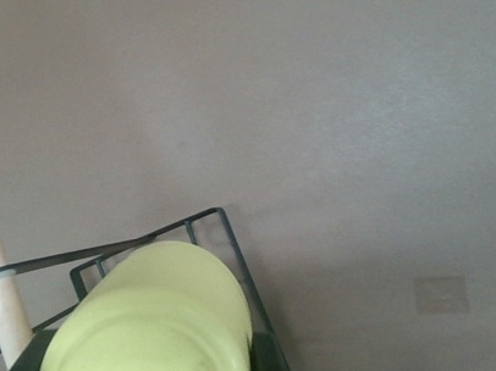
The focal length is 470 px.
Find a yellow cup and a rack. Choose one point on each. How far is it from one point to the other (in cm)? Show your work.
Yellow cup: pixel (144, 358), depth: about 12.1 cm
Rack: pixel (211, 223), depth: about 34.6 cm
Gap across the image: about 3.1 cm
Depth gap = 34.6 - 12.1 = 22.5 cm
Straight-line distance = sqrt(gap across the image^2 + depth gap^2) = sqrt(3.1^2 + 22.5^2) = 22.7 cm
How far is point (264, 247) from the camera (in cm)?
33.5
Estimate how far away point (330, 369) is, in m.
0.319
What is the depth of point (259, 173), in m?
0.338
